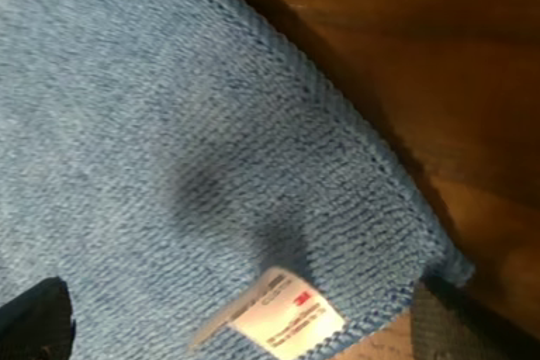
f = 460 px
Query: Do you know how far the fingertips are from the blue cloth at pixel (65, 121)?
Result: 70 mm.
Query: In this picture, how far from the camera is the tag?
Result: 111 mm.
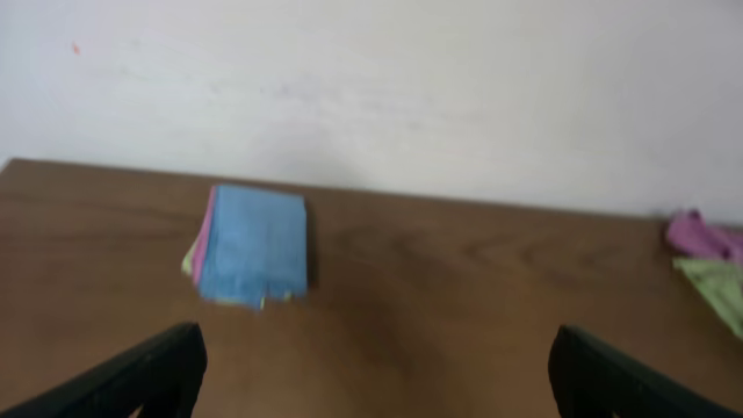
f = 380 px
Query: Do you know how far the fingertips are from the blue cloth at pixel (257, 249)?
Result: 365 mm.
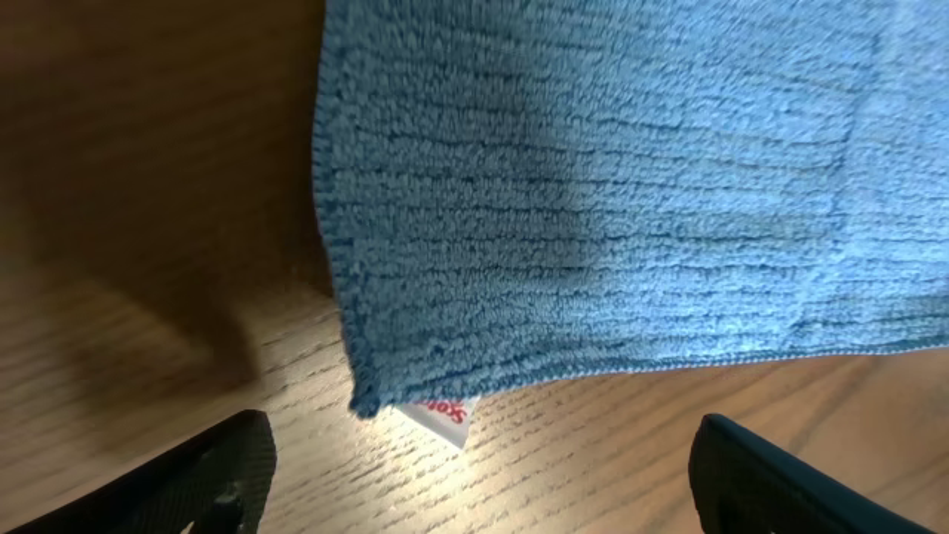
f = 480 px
Query: Do you know how far the fingertips are from the white tag?
Result: 23 mm.
